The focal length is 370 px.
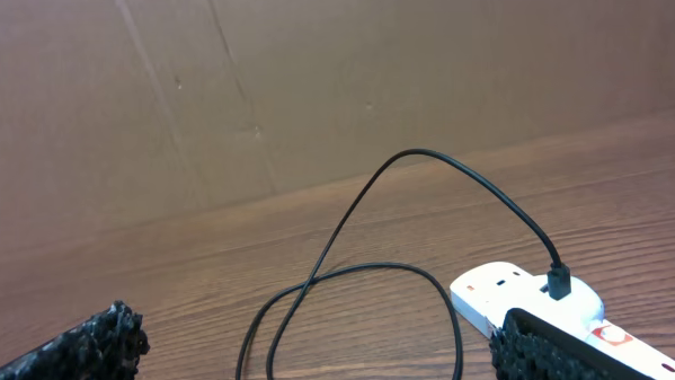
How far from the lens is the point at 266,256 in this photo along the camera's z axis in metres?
0.483

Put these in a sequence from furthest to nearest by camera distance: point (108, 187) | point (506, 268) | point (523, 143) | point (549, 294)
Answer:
point (108, 187)
point (523, 143)
point (506, 268)
point (549, 294)

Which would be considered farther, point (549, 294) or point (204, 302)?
point (204, 302)

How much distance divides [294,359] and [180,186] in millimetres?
457

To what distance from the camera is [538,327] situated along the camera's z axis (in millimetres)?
82

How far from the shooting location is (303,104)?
0.596 m

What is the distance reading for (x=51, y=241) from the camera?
0.730m

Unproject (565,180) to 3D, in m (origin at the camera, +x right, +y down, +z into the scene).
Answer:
(0.284, -0.011, 0.465)

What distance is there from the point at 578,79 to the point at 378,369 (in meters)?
0.532

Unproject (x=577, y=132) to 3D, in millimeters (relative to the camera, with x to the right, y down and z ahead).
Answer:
(374, -90, 580)

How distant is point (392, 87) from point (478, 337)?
40.1cm

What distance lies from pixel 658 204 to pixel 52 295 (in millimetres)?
787

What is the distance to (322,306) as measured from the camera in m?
0.372

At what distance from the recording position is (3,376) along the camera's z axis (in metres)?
0.058

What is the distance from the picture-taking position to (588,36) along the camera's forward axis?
539 mm

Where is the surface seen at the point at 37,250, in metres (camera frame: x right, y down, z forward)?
(-0.602, 0.122, 0.704)

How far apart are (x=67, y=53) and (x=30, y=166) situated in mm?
241

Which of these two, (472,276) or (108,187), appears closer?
(472,276)

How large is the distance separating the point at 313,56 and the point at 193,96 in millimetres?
212

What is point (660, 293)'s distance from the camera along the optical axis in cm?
29.1

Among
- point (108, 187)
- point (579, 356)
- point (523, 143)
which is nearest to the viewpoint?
point (579, 356)

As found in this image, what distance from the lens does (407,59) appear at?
56.2 cm
